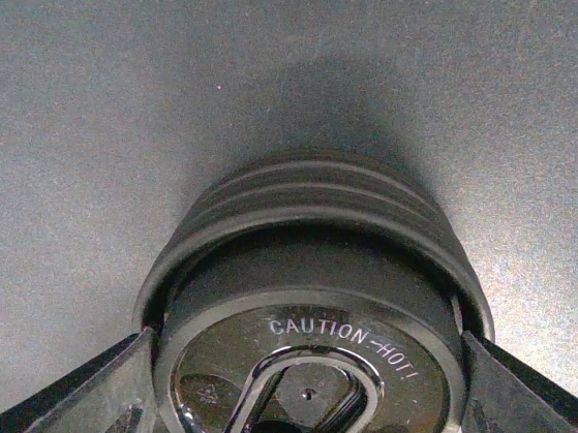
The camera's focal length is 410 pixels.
1. For this photo, is the spot at pixel (x=561, y=353) or the top lid near (x=310, y=364) closer to the camera?
The top lid near (x=310, y=364)
2. What's the camera's distance to the spot at pixel (x=253, y=287)?
3.0 inches
3. Which has the larger distance to the camera, the spot at pixel (x=274, y=57) or the spot at pixel (x=312, y=319)?
The spot at pixel (x=274, y=57)
4. Which is closest to the camera between the spot at pixel (x=131, y=308) and the spot at pixel (x=504, y=137)?
The spot at pixel (x=504, y=137)
5. What depth would a depth sensor at the camera report for the spot at pixel (x=433, y=240)?
3.4 inches
6. Checking: how far is the spot at pixel (x=561, y=353) from the top lid near (x=310, y=364)?
4.0 inches
